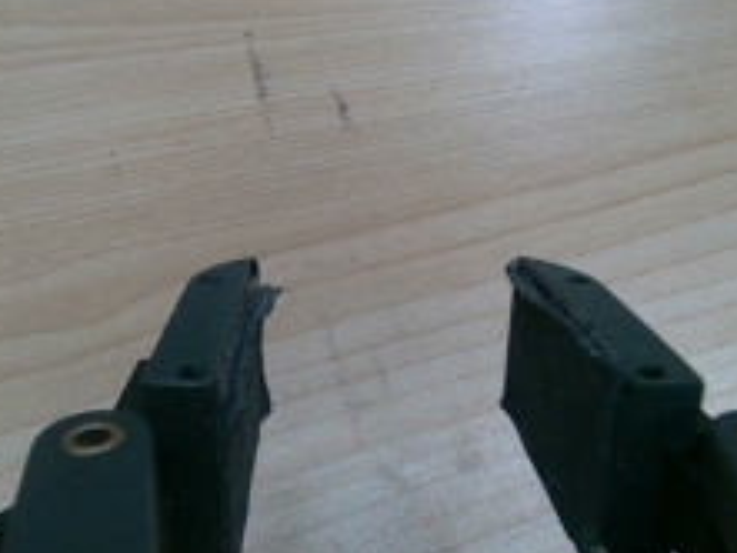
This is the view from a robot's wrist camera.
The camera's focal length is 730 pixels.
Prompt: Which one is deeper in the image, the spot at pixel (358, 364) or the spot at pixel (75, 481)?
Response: The spot at pixel (358, 364).

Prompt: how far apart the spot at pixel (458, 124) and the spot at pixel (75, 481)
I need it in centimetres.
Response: 15.8 cm.

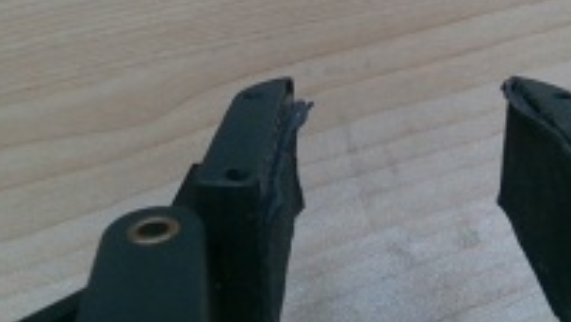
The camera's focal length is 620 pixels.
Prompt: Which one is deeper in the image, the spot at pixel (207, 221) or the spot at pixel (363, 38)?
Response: The spot at pixel (363, 38).

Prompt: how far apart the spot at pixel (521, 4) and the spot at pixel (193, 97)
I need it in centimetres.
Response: 9.9 cm.

